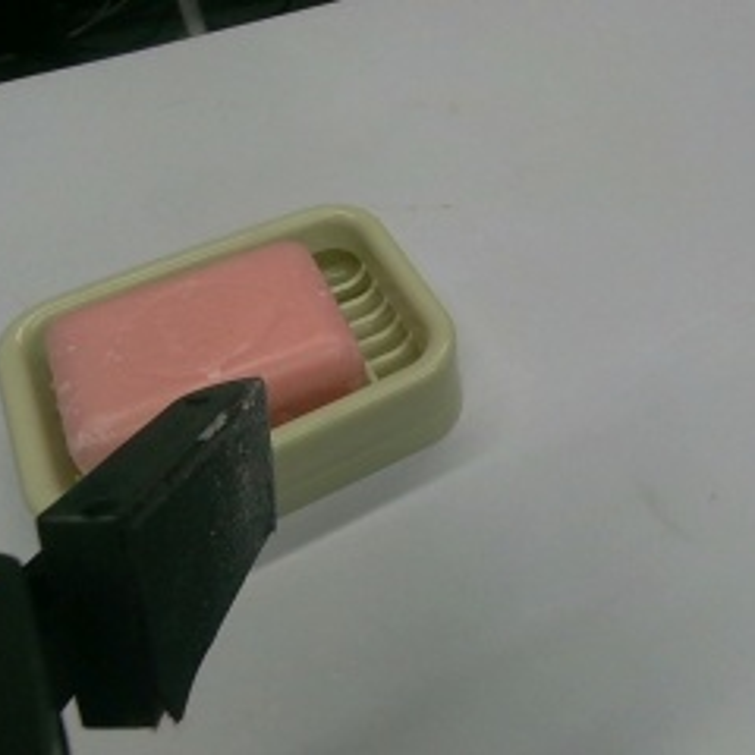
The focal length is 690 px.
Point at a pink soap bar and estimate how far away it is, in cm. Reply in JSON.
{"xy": [234, 322], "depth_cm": 18.6}
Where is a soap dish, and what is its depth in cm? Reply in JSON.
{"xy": [394, 416], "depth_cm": 19.6}
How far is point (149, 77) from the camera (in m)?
0.33
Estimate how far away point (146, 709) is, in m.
0.06
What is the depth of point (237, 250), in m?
0.22
